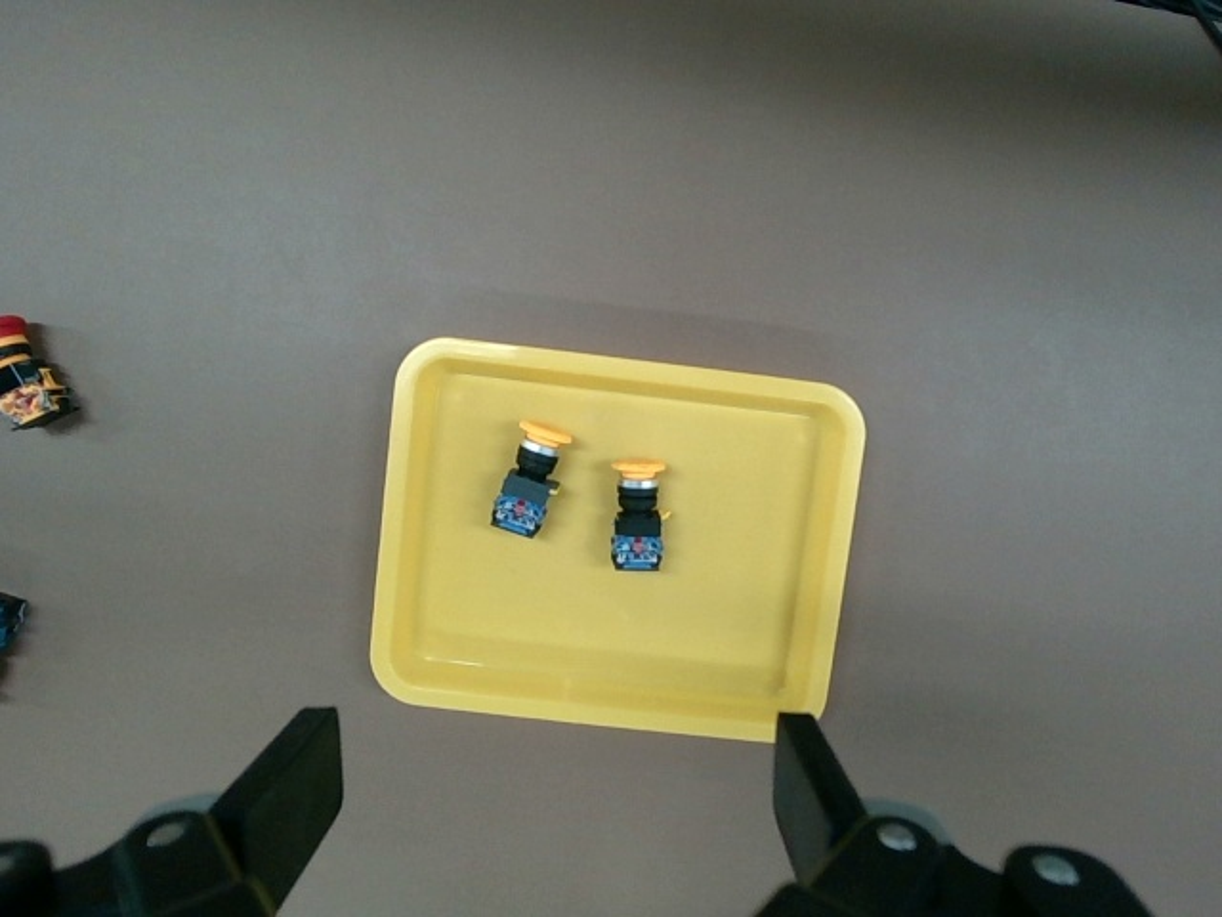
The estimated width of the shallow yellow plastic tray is 33.0 cm.
